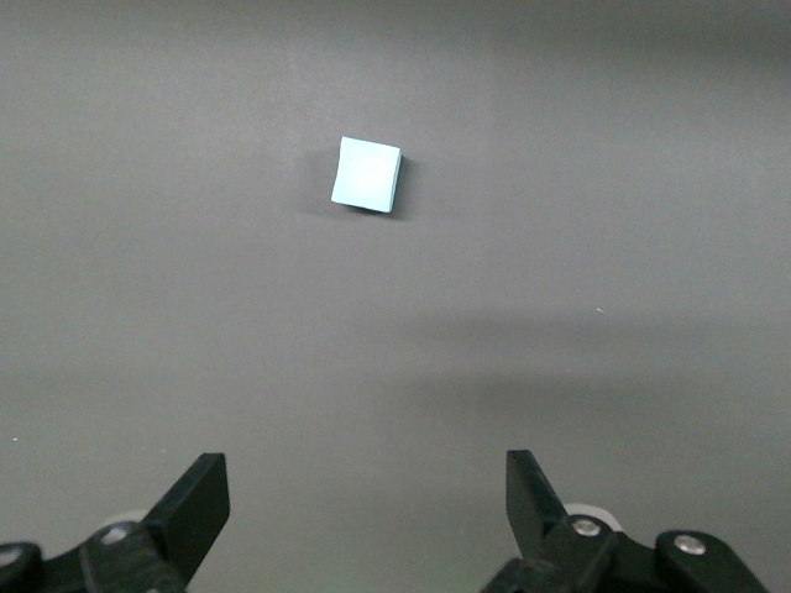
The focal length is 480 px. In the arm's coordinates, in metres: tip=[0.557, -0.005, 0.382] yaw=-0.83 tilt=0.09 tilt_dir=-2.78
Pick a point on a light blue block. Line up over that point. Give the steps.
Light blue block: at (368, 166)
Where the gripper would land: (402, 297)
Offset right in the picture: about -0.027 m
Offset up in the picture: about 0.139 m
Picture right, in the arm's axes = (cos(yaw), sin(yaw)) = (cos(-0.83), sin(-0.83)) = (0.675, -0.738)
Picture up, in the arm's axes = (-sin(yaw), cos(yaw)) = (0.738, 0.675)
Move = offset right * picture right + offset up * picture up = -0.027 * (0.675, -0.738) + 0.139 * (0.738, 0.675) = (0.084, 0.114) m
New position = tip + move = (0.557, -0.005) + (0.084, 0.114) = (0.641, 0.109) m
Length of the move = sqrt(0.084^2 + 0.114^2) = 0.142 m
Lined up already (within 0.02 m)? 0.142 >= 0.02, so no
